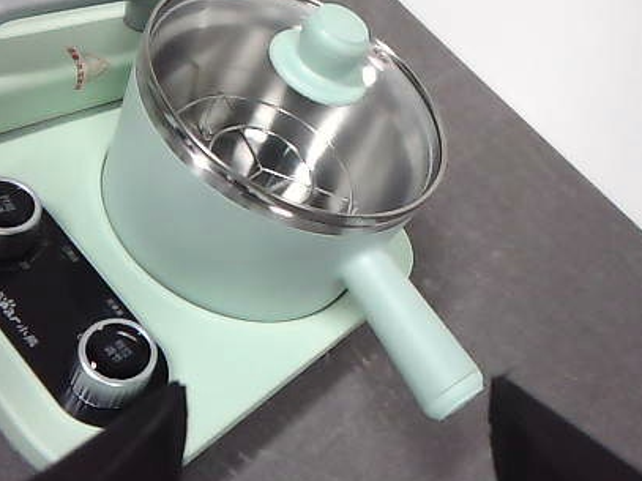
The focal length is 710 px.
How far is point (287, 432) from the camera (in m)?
0.40
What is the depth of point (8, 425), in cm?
28.8
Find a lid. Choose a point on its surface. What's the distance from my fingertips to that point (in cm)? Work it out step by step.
Where the fingertips would meet: at (343, 403), depth: about 12.3 cm
Lid: at (270, 92), depth: about 38.8 cm
Forward = object depth - fingertip depth = 38.8 - 12.3 = 26.5 cm
Right of the fingertips: about -3.8 cm
Down from the fingertips: about -10.6 cm
Distance = sqrt(forward^2 + right^2 + down^2) = sqrt(26.5^2 + (-3.8)^2 + (-10.6)^2) = 28.8 cm
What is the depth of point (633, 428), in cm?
52.7
